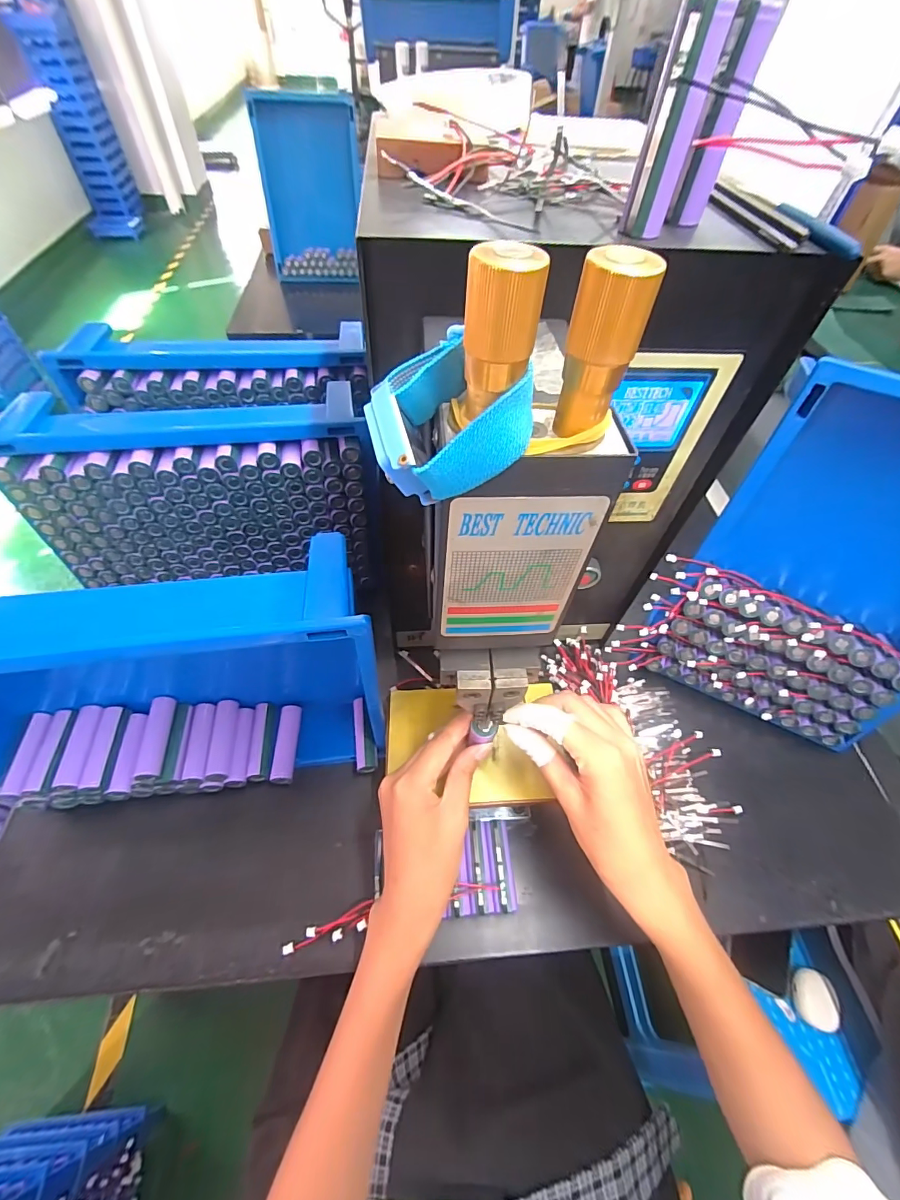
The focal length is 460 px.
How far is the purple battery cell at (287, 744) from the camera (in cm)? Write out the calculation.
Edge pixels: (293, 705), (280, 783)
Actual size ≈ 7.1 cm
Size in the image = √((293 - 280)² + (783 - 705)²) = 79 px
Depth = focal length · actual size / size in the image = 460 · 7.1 / 79 = 41.3 cm
